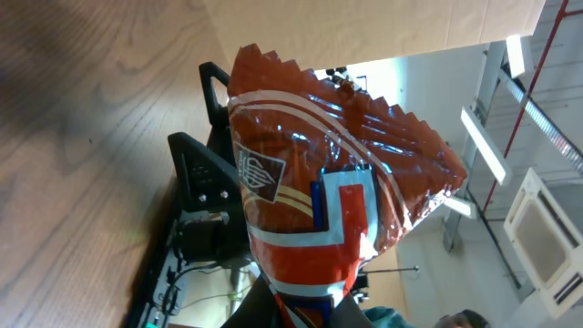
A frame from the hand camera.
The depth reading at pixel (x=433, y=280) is 14 ft.
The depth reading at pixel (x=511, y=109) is 11 ft.
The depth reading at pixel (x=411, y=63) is 11 ft.
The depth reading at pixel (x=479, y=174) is 14 ft.
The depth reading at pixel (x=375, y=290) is 15 ft.
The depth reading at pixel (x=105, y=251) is 1 ft.
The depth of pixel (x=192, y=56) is 2 ft.
